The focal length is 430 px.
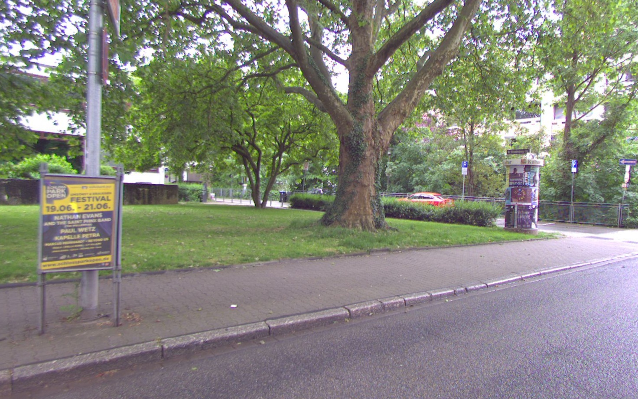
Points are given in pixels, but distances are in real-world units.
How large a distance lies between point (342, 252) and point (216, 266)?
114 inches

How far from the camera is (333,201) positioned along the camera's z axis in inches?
496

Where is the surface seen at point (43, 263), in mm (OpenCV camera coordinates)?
(-2645, 594, 4333)

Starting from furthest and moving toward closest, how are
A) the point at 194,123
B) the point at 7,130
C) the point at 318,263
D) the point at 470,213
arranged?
the point at 470,213 → the point at 194,123 → the point at 7,130 → the point at 318,263

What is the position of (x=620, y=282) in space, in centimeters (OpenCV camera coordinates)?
(567, 151, 774)

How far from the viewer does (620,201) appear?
21.6 meters

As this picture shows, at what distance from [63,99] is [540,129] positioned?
33.3 metres

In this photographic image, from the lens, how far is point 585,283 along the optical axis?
25.4 ft

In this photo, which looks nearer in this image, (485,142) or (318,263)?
(318,263)

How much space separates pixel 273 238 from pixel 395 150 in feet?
85.6

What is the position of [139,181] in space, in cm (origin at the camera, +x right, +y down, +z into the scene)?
(-1285, -123, 3190)

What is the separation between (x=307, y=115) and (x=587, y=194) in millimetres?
18183

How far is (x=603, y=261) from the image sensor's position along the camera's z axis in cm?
1038

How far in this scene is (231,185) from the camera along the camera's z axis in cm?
5305

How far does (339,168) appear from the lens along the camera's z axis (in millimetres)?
12628

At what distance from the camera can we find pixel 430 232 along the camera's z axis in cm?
1279

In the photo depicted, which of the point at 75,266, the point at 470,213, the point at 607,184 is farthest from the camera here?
the point at 607,184

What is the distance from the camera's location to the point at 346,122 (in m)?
11.8

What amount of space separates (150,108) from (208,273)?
1292 centimetres

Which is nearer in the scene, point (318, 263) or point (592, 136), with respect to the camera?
point (318, 263)

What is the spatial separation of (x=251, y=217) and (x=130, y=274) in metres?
10.9

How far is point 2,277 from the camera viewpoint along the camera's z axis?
6.24m

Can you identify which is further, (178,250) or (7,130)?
(7,130)
